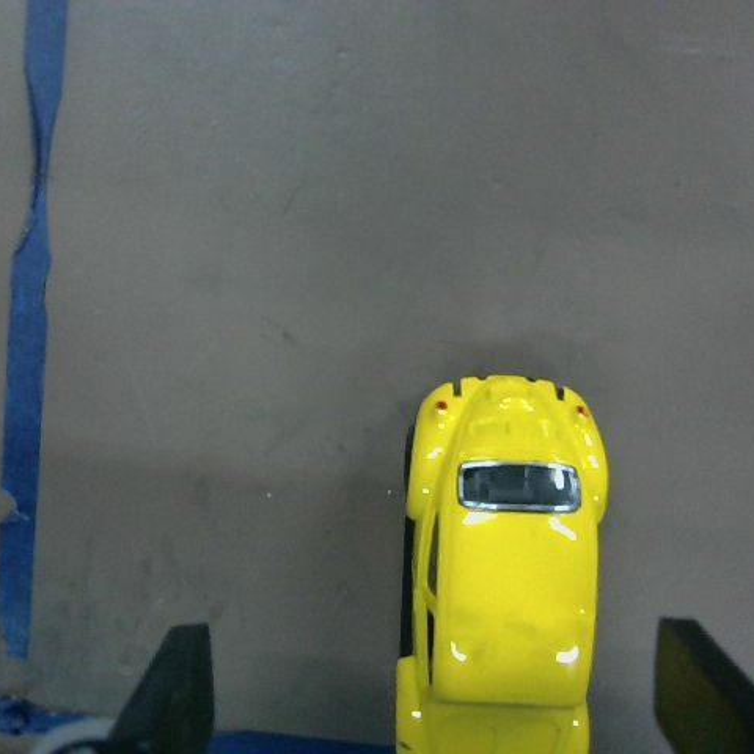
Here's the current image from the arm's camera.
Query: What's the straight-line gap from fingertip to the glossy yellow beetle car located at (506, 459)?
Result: About 4.4 centimeters.
